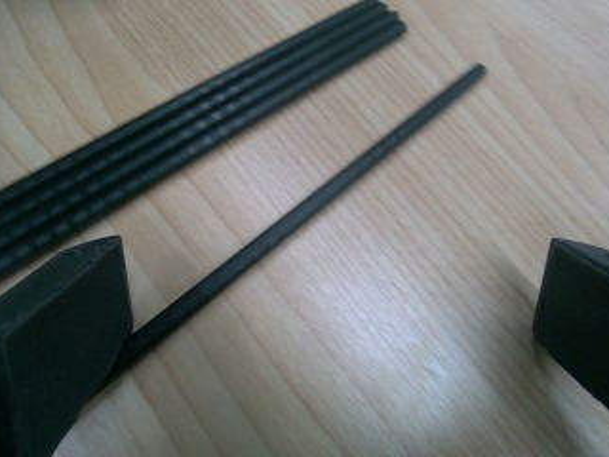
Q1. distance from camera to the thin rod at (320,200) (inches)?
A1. 4.2 in

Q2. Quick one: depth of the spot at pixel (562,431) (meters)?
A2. 0.087 m

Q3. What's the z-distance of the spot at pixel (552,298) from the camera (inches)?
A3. 3.1 in

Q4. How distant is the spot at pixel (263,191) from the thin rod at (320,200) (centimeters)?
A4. 1.5 cm

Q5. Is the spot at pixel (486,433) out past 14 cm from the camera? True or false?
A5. False

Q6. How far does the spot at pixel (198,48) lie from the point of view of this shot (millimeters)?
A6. 128 mm

